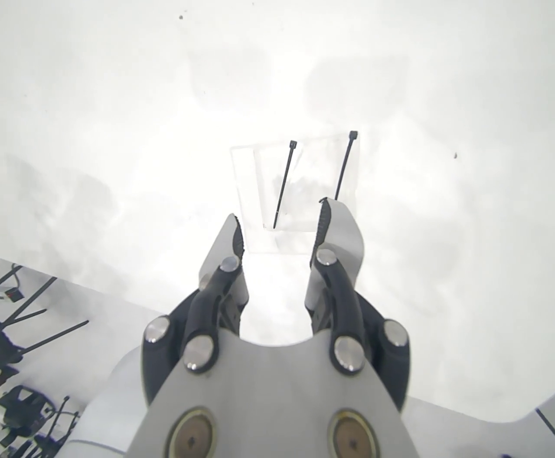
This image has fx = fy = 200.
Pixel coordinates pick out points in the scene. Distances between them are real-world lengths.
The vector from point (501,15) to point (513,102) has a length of 5.4cm.
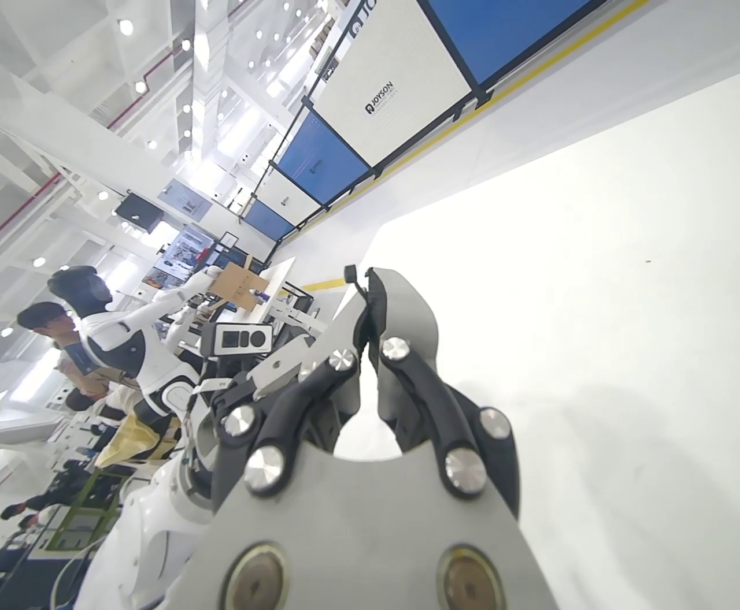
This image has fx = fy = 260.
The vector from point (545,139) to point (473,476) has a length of 202.8cm.
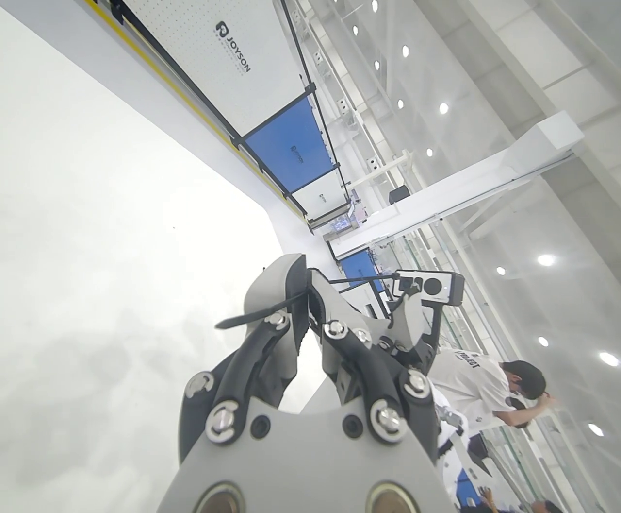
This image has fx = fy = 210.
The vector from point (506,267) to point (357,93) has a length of 451.7cm.
